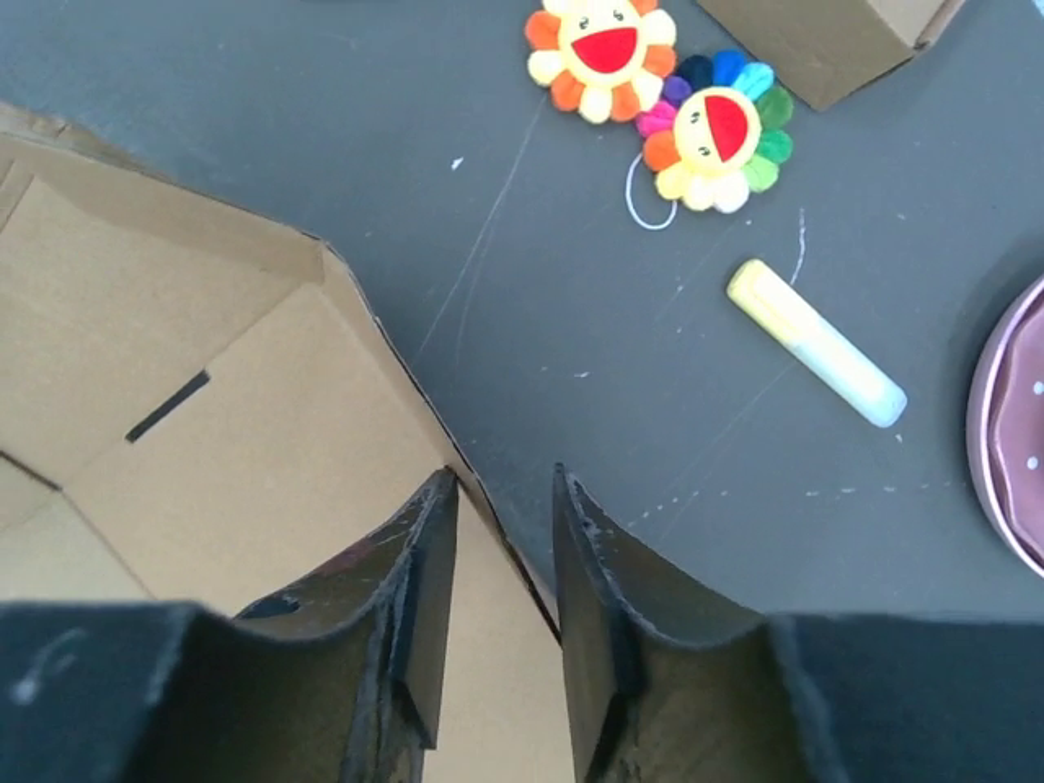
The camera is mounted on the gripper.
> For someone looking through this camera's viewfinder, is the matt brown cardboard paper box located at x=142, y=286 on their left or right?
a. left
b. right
a
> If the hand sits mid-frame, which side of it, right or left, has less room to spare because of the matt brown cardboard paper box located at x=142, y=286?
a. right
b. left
b
